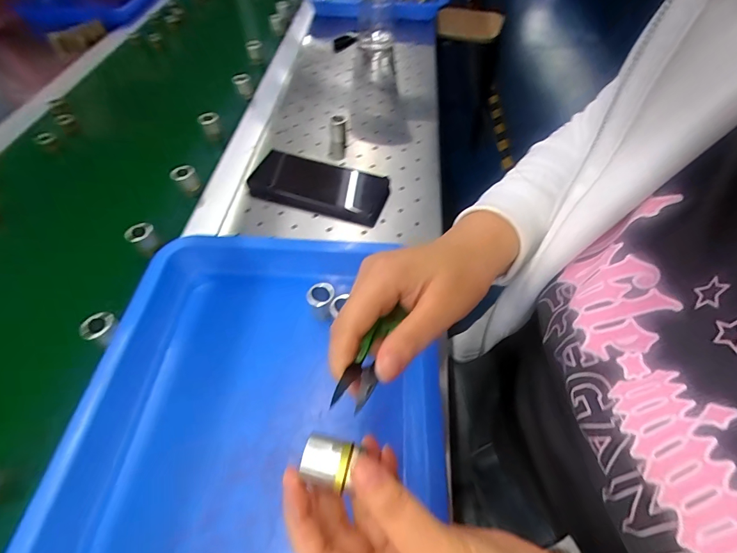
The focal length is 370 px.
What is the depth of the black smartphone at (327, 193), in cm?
45.8
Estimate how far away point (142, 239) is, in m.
0.382
